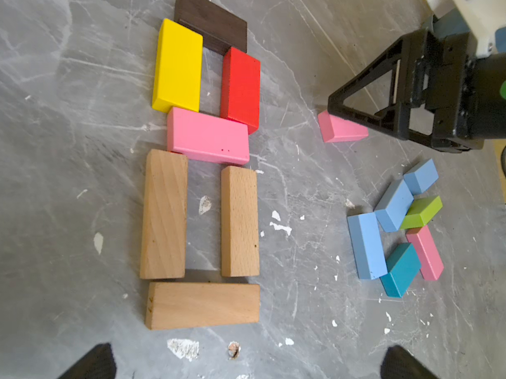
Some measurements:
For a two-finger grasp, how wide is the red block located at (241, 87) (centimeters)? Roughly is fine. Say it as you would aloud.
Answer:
Three centimetres.
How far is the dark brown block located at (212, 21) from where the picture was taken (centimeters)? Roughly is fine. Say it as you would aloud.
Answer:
Twenty-two centimetres.
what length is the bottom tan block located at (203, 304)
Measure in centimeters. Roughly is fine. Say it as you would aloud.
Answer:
Seven centimetres.
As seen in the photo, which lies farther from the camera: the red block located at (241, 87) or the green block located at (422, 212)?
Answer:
The green block.
